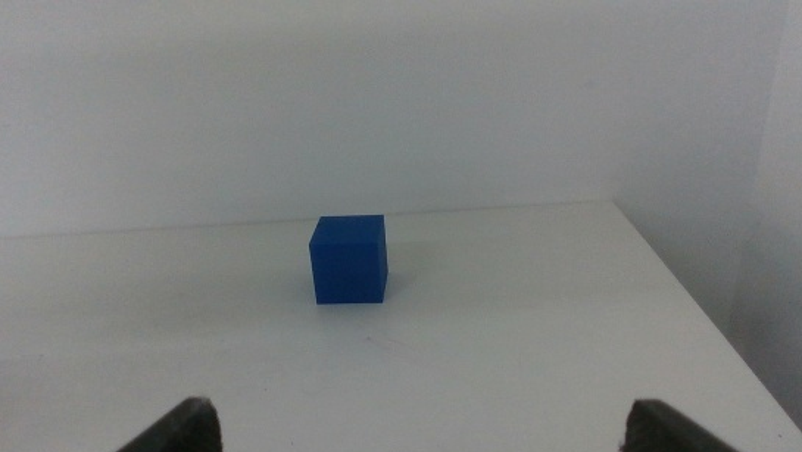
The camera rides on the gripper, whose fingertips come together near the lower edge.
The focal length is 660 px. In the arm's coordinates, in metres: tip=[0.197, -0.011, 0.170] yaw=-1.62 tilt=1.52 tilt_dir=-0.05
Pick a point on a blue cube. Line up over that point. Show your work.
Blue cube: at (349, 258)
Going straight down, the gripper lands: below the image
Offset right in the image ≈ -0.042 m
Offset up in the image ≈ 0.343 m
Image right, in the arm's axes = (cos(yaw), sin(yaw)) = (cos(-1.62), sin(-1.62)) = (-0.049, -0.999)
Image up, in the arm's axes = (-sin(yaw), cos(yaw)) = (0.999, -0.049)
Move = offset right · image right + offset up · image up = -0.042 · (-0.049, -0.999) + 0.343 · (0.999, -0.049) = (0.345, 0.025) m
Target = tip + move = (0.197, -0.011) + (0.345, 0.025) = (0.542, 0.014) m
Length of the move = √(0.345² + 0.025²) = 0.346 m
Lined up before the move (within 0.02 m)? 0.346 ≥ 0.02, so no
